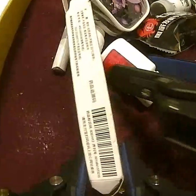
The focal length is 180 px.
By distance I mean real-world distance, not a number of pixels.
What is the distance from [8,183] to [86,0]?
144 millimetres

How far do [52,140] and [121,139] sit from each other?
2.05 inches

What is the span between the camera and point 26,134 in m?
0.12

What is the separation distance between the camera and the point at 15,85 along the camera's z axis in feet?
0.45

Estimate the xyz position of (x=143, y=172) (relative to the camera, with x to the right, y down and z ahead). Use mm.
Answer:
(23, 38, 84)

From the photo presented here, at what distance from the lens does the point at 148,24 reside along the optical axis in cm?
16.8

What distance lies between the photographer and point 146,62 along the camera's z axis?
129 mm

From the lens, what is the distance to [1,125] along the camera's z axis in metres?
0.12

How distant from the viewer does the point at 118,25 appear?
151 millimetres

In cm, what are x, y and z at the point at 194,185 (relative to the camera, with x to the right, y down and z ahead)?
(8.1, 7.5, 12.3)

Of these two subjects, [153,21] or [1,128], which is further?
[153,21]

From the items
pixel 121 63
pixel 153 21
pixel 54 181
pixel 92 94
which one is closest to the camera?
pixel 54 181

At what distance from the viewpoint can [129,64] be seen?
5.09 inches

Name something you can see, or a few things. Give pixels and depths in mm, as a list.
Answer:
- long white carton (90, 89): 105 mm
- bottle (123, 54): 132 mm
- silver pen (61, 48): 151 mm
- black packet (176, 31): 160 mm

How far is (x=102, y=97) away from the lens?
4.00 inches

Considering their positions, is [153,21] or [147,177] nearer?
[147,177]

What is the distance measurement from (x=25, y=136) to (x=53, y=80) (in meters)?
0.05

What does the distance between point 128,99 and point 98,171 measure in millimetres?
72
